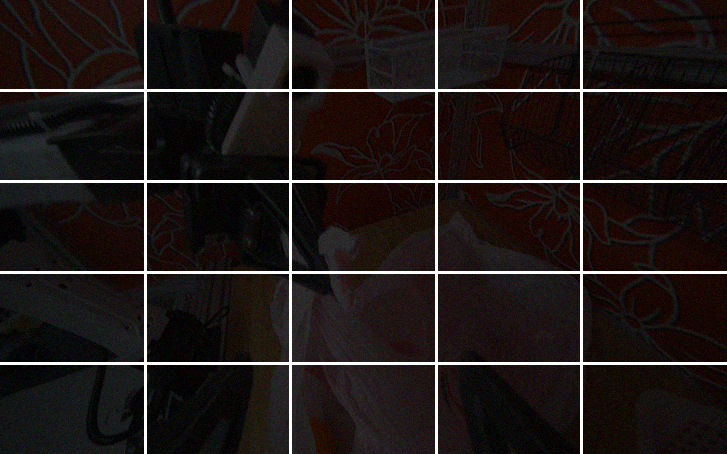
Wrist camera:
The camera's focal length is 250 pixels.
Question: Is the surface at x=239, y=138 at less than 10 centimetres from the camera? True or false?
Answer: False.

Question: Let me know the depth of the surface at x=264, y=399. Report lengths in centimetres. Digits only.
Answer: 44.1

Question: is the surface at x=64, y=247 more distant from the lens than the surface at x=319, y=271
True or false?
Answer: True.

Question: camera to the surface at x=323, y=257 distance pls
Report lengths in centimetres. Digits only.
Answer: 14.1

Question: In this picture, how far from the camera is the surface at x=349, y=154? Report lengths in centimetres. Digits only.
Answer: 69.5

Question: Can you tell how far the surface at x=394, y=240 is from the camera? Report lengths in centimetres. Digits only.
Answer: 71.4

